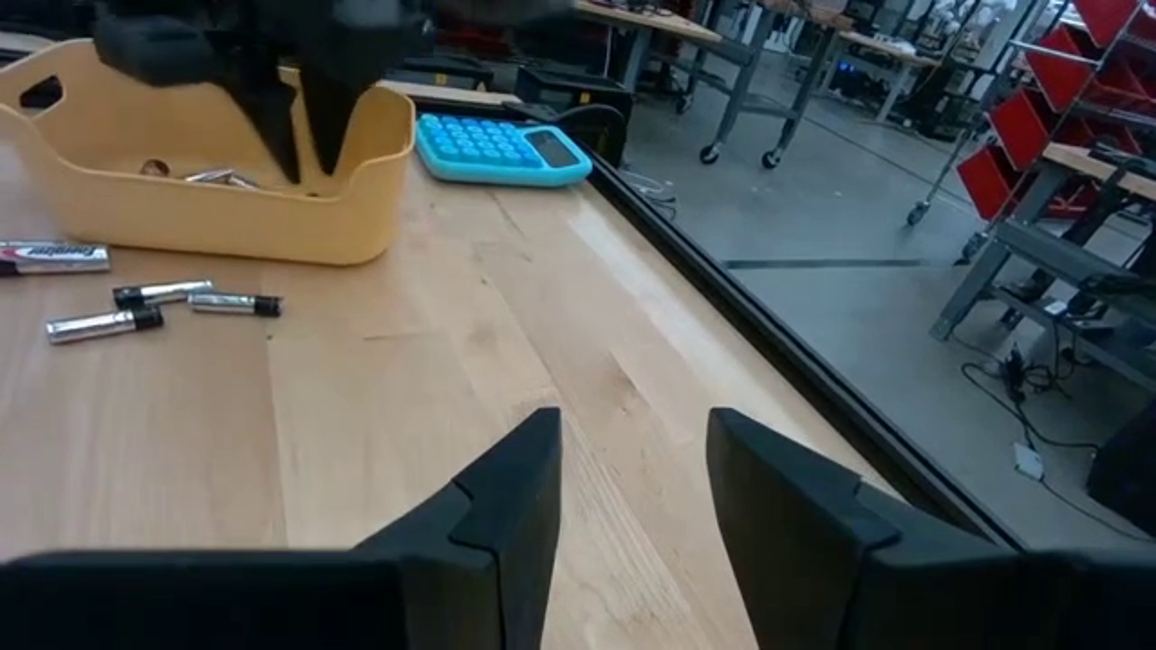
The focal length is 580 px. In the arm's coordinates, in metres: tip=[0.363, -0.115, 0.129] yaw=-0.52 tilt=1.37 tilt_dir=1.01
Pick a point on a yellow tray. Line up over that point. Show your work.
Yellow tray: pixel (121, 123)
Spot straight below the gripper: below the picture
Error right in the picture: about -0.300 m
Error up in the picture: about 0.303 m
Picture right, in the arm's axes = (cos(yaw), sin(yaw)) = (cos(-0.52), sin(-0.52)) = (0.868, -0.497)
Picture up, in the arm's axes = (-sin(yaw), cos(yaw)) = (0.497, 0.868)
Move = error right * picture right + error up * picture up = -0.300 * (0.868, -0.497) + 0.303 * (0.497, 0.868) = (-0.110, 0.412) m
Target = tip + move = (0.363, -0.115) + (-0.110, 0.412) = (0.253, 0.297) m
Distance to move = sqrt((-0.110)^2 + 0.412^2) = 0.426 m
Lined up to begin with (within 0.02 m)? 0.426 >= 0.02, so no
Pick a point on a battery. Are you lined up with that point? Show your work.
Battery: pixel (138, 318)
Spot straight below the gripper: below the picture
Error right in the picture: about -0.207 m
Error up in the picture: about 0.157 m
Picture right, in the arm's axes = (cos(yaw), sin(yaw)) = (cos(-0.52), sin(-0.52)) = (0.868, -0.497)
Picture up, in the arm's axes = (-sin(yaw), cos(yaw)) = (0.497, 0.868)
Move = error right * picture right + error up * picture up = -0.207 * (0.868, -0.497) + 0.157 * (0.497, 0.868) = (-0.102, 0.239) m
Target = tip + move = (0.363, -0.115) + (-0.102, 0.239) = (0.261, 0.124) m
Distance to move = sqrt((-0.102)^2 + 0.239^2) = 0.260 m
Lined up (within 0.02 m)? 0.260 >= 0.02, so no
